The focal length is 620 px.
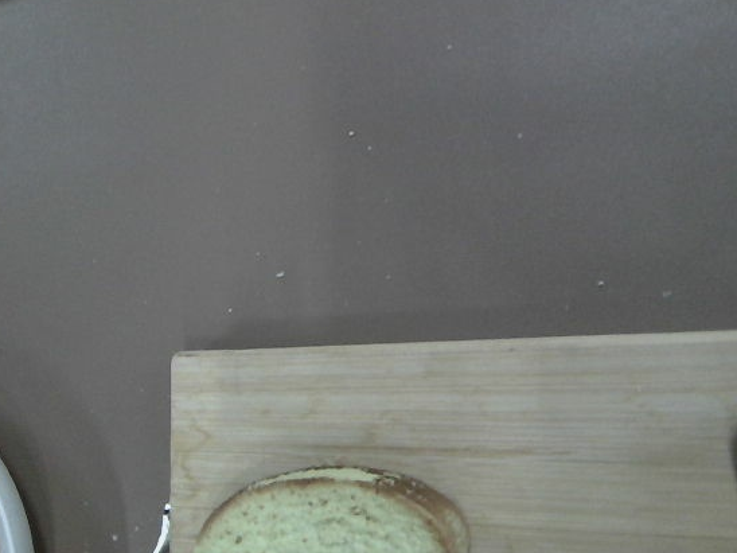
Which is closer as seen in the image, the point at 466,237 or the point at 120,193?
the point at 466,237

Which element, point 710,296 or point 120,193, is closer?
point 710,296

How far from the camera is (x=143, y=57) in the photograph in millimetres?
314

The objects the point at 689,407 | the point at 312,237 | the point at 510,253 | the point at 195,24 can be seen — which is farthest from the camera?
the point at 195,24

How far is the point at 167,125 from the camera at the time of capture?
0.30m

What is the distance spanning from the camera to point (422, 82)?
0.26 metres

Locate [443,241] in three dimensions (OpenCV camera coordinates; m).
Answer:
(0.031, -0.014, 0.253)

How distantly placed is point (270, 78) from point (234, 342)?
0.403ft

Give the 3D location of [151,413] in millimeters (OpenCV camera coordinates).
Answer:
(-100, 63, 290)

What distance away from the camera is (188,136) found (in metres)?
0.30

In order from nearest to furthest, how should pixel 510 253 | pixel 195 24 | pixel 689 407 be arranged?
pixel 689 407 < pixel 510 253 < pixel 195 24

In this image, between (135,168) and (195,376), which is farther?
(135,168)

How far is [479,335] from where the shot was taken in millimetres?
244

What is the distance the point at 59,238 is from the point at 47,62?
0.325 ft

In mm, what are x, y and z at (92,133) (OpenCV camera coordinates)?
(-142, -73, 319)

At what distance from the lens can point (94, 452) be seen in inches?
11.70

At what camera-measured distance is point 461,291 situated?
24.9 cm

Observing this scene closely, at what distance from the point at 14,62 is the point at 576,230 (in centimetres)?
31.3

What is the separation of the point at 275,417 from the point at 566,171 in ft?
0.49

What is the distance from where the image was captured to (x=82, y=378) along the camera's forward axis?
1.000 feet

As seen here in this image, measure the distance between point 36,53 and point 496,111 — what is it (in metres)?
0.26

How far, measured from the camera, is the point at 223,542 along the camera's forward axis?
0.23 m

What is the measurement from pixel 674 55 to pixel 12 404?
341 mm
